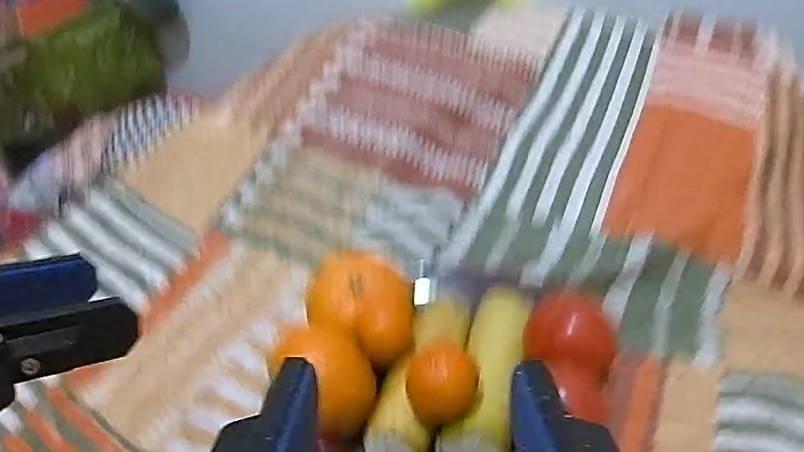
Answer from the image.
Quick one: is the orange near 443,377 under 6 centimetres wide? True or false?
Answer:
true
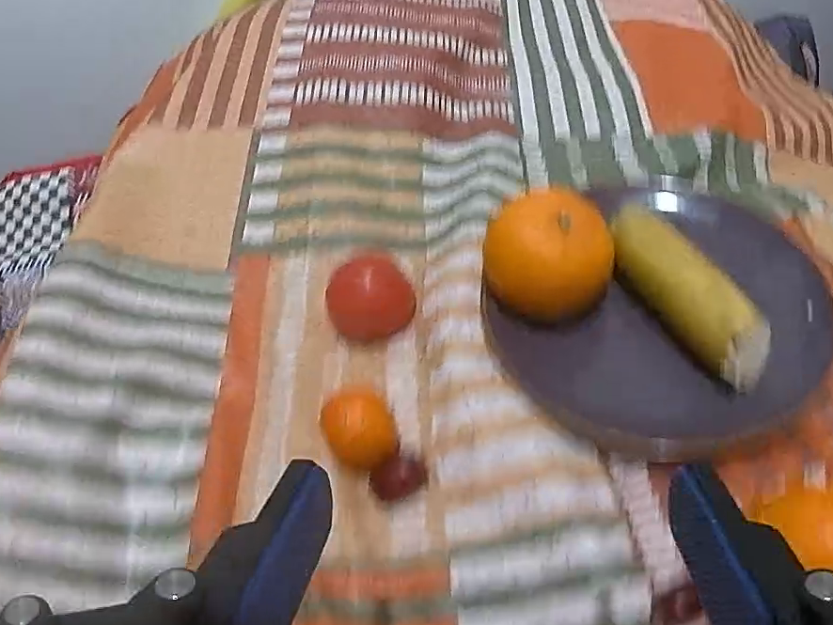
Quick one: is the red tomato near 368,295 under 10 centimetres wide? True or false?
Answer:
true
